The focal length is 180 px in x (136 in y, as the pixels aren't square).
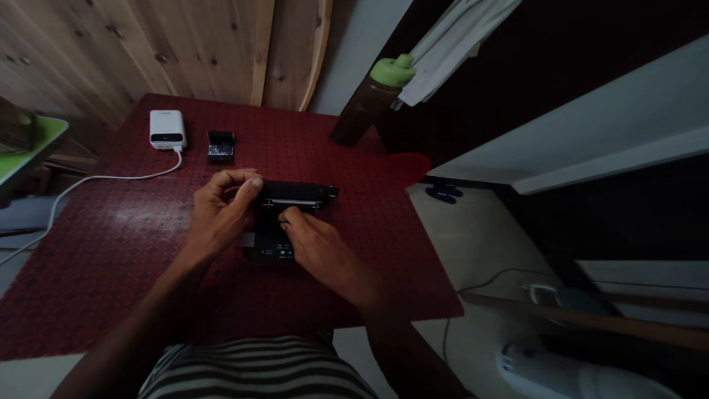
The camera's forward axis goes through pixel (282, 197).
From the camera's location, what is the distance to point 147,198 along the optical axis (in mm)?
346

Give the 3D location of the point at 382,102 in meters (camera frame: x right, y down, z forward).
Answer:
(0.229, -0.287, 0.406)

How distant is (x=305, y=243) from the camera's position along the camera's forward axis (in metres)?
0.20

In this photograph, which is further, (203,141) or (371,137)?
(371,137)

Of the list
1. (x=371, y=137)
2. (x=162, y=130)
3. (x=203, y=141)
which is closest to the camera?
(x=162, y=130)

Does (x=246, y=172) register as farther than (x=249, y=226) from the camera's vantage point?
No

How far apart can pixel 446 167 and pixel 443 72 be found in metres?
1.09

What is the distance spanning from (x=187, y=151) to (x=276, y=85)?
0.43 meters

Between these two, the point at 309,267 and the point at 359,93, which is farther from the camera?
the point at 359,93

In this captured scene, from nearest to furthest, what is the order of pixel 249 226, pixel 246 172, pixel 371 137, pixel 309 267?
pixel 309 267 → pixel 246 172 → pixel 249 226 → pixel 371 137

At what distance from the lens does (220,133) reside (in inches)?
17.34

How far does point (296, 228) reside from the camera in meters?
0.20

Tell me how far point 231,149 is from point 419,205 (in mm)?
1677

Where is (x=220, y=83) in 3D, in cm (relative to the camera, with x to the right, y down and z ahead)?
(-20.5, -50.0, 59.0)

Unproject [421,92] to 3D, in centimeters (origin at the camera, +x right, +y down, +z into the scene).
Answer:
(48.8, -48.8, 62.1)

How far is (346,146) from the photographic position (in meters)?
0.53

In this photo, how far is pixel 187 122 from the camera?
0.46 m

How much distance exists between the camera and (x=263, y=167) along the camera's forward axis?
430 millimetres

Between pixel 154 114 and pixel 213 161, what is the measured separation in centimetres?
20.4

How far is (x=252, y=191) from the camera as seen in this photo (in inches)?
7.83

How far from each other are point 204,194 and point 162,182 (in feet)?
0.80

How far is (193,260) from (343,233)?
0.29m

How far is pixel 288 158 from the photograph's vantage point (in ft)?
1.50
